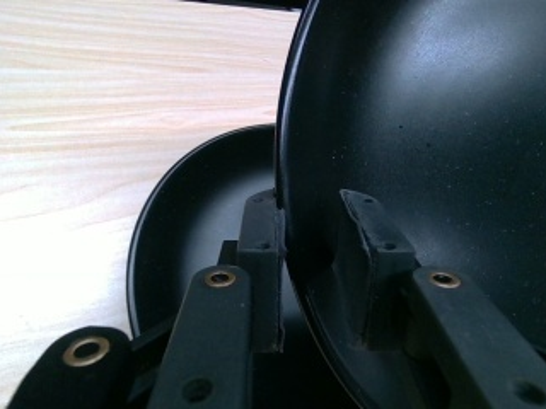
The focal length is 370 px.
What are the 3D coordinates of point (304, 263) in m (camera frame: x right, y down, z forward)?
(0.009, 0.017, 0.104)

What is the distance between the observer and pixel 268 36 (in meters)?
0.387

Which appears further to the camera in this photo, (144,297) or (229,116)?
(229,116)

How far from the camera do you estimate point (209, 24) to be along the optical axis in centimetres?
37.0

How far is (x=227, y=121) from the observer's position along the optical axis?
29.1 centimetres

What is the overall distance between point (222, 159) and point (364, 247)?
16.0cm

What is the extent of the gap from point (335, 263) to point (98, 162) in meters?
0.188

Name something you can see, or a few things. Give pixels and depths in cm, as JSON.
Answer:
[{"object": "top black plate", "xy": [471, 154], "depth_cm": 14.8}]

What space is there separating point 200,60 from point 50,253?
0.695 ft

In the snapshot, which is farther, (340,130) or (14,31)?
(14,31)

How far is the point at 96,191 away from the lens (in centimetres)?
22.3

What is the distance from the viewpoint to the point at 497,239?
15.2 cm

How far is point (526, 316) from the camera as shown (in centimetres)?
15.0

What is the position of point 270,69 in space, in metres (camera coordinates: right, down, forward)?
(-0.002, -0.130, 0.352)

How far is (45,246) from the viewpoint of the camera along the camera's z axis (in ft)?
0.641

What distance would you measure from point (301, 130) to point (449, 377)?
78mm

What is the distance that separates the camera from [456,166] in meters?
0.147

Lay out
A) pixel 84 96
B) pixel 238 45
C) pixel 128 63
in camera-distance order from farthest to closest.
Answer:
pixel 238 45
pixel 128 63
pixel 84 96
